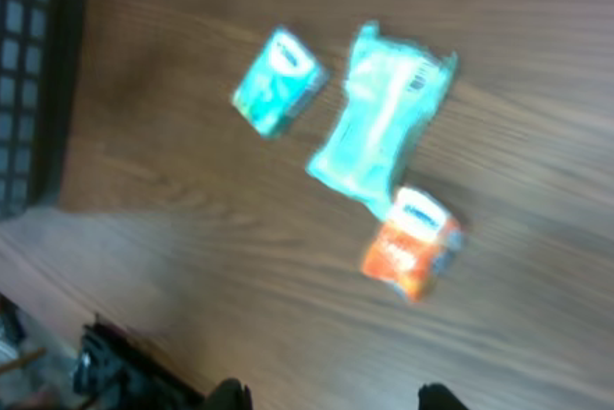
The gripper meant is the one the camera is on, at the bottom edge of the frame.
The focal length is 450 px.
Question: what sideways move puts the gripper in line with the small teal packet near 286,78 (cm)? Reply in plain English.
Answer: That's 4.9 cm left.

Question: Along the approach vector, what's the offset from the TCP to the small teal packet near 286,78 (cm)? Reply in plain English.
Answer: The small teal packet near 286,78: 30.5 cm.

